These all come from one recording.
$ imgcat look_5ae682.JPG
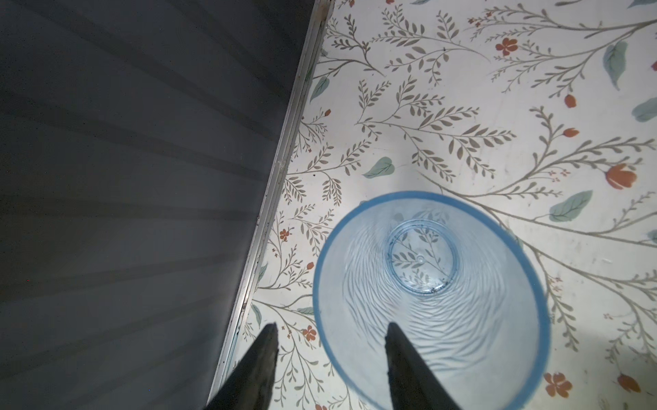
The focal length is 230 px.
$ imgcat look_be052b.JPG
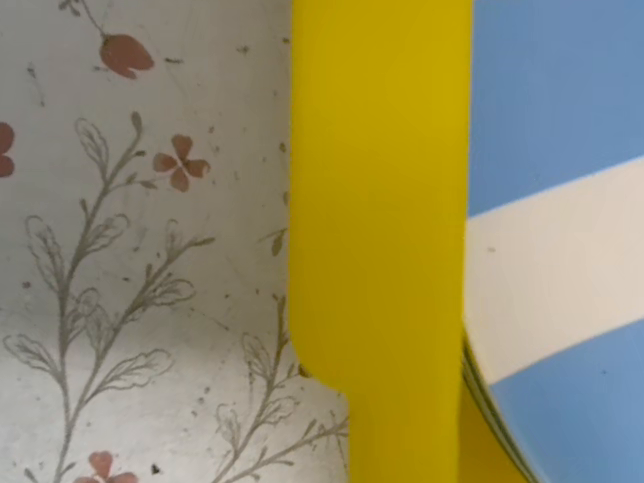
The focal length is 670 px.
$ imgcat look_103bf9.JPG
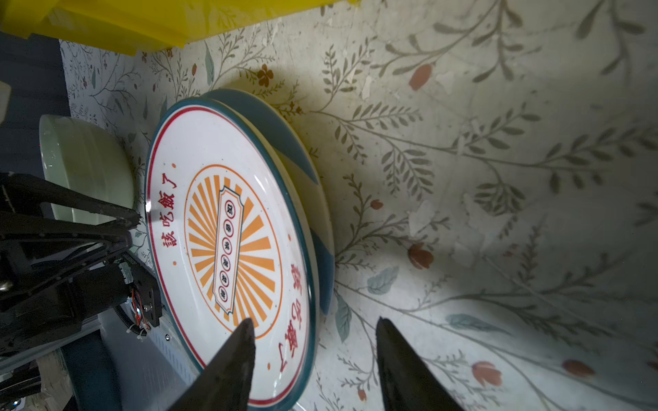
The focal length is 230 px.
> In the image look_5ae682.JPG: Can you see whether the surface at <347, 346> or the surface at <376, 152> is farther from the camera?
The surface at <376, 152> is further.
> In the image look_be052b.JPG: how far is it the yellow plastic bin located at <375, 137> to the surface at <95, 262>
Straight line: 114 mm.
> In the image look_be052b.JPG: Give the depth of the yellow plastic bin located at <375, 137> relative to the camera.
Estimated at 76 mm.
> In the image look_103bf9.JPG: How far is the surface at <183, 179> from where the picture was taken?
Maybe 191 mm.
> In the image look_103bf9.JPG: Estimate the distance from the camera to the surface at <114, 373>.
It's roughly 577 mm from the lens.
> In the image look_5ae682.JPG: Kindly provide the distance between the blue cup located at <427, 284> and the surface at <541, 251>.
They're about 89 mm apart.
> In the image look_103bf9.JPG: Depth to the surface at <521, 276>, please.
About 95 mm from the camera.
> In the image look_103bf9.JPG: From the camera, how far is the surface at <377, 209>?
Its depth is about 127 mm.
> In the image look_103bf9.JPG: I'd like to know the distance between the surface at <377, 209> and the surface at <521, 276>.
Approximately 65 mm.
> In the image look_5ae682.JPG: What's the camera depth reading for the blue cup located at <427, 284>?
The blue cup located at <427, 284> sits about 211 mm away.
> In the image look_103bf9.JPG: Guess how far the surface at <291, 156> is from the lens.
It's 128 mm away.
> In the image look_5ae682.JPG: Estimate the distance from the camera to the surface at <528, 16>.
It's about 195 mm away.
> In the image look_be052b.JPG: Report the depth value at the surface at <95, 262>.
Estimated at 171 mm.
